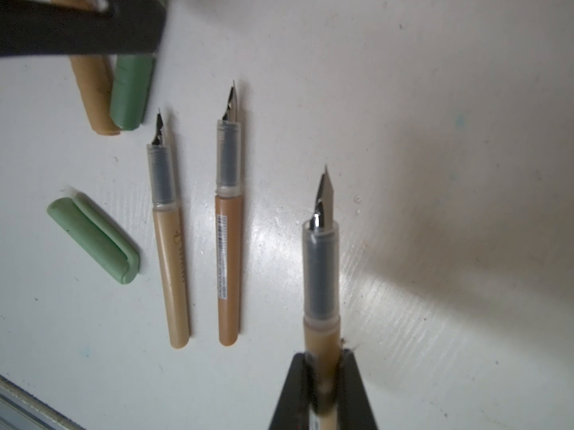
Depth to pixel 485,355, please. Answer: 11.1 cm from the camera.
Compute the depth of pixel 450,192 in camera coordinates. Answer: That's 10.1 cm.
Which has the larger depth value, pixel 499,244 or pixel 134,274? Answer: The farther one is pixel 134,274.
